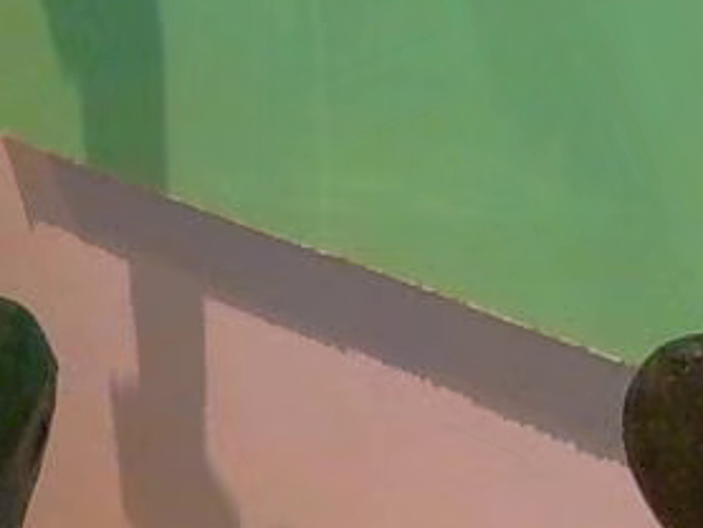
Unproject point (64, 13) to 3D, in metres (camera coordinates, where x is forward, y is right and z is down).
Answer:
(0.351, -0.101, -0.088)

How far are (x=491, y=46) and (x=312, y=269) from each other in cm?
13.5

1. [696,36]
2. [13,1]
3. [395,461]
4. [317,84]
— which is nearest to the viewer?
[696,36]

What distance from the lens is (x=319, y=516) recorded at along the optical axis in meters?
0.505

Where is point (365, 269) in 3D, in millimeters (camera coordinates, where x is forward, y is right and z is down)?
(361, 4, 2)

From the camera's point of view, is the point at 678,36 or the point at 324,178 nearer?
the point at 678,36

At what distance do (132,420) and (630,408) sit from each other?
0.480m

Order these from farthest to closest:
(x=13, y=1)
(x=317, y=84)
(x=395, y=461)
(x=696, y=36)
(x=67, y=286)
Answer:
1. (x=67, y=286)
2. (x=395, y=461)
3. (x=13, y=1)
4. (x=317, y=84)
5. (x=696, y=36)

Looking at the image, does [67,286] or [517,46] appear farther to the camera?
[67,286]

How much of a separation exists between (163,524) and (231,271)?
0.280 meters

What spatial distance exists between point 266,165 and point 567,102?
113 millimetres

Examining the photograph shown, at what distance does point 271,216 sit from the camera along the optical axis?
1.163 ft

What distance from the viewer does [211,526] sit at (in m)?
0.589

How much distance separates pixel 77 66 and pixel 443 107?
0.151 meters

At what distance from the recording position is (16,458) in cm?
8.7

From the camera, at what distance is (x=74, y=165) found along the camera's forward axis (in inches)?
16.78

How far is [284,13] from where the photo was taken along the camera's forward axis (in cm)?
29.8

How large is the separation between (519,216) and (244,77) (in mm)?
98

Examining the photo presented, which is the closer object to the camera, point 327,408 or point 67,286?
point 327,408

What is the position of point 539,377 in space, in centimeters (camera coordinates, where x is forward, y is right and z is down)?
(34.9, 6.3, 3.9)

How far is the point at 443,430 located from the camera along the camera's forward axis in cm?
40.0

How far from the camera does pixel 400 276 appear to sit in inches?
13.23

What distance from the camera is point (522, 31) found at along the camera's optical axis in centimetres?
26.0
